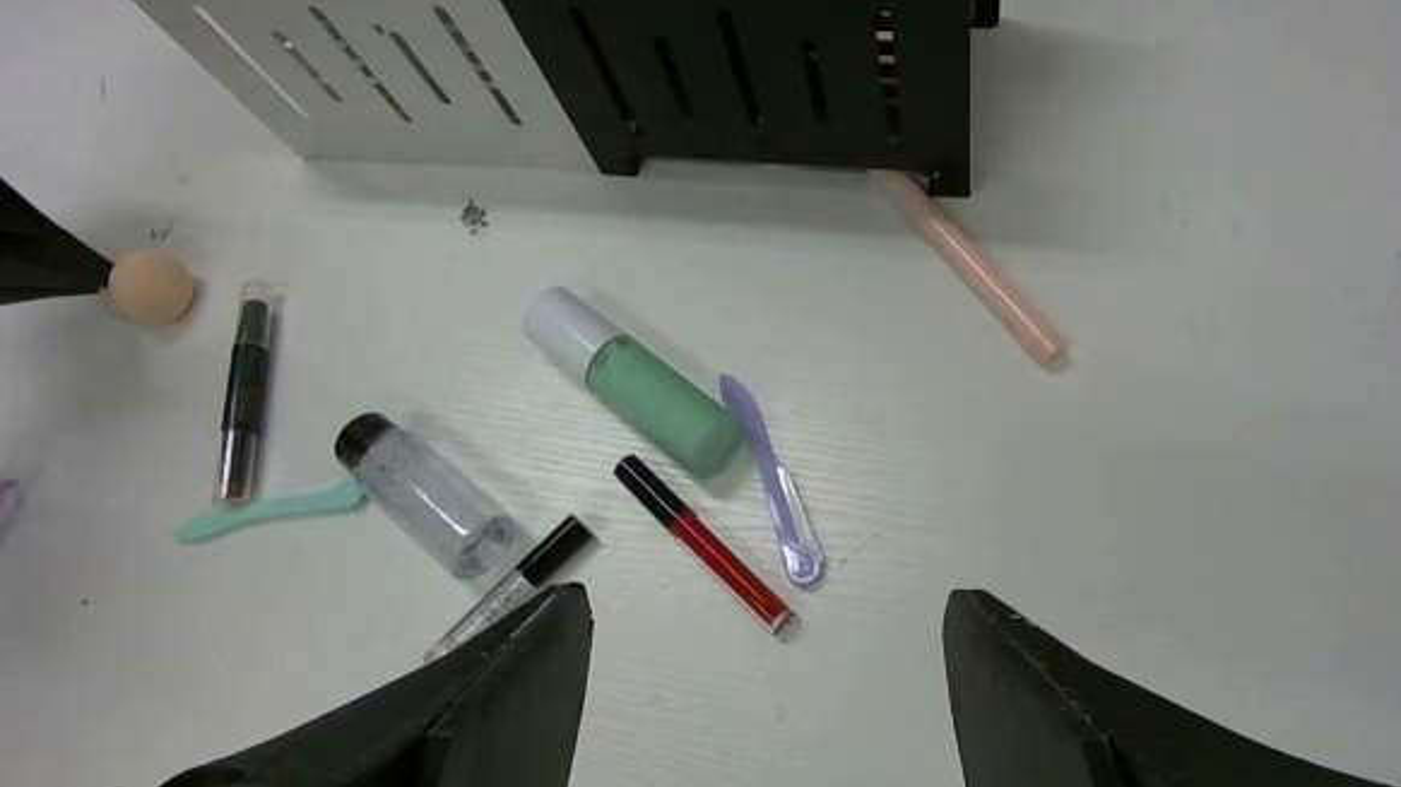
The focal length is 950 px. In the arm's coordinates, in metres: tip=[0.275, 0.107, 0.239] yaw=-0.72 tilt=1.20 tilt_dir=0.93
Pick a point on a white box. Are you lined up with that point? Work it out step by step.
White box: at (350, 20)
Going straight down, the gripper lands at: (887, 730)
Error right in the image ~ -0.212 m
Error up in the image ~ 0.292 m
Image right, in the arm's axes = (cos(yaw), sin(yaw)) = (cos(-0.72), sin(-0.72)) = (0.752, -0.659)
Image up, in the arm's axes = (-sin(yaw), cos(yaw)) = (0.659, 0.752)
Move = error right * image right + error up * image up = -0.212 * (0.752, -0.659) + 0.292 * (0.659, 0.752) = (0.033, 0.359) m
New position = tip + move = (0.275, 0.107) + (0.033, 0.359) = (0.308, 0.466) m
Length of the move = sqrt(0.033**2 + 0.359**2) = 0.361 m
Lined up (within 0.02 m)? 0.361 >= 0.02, so no
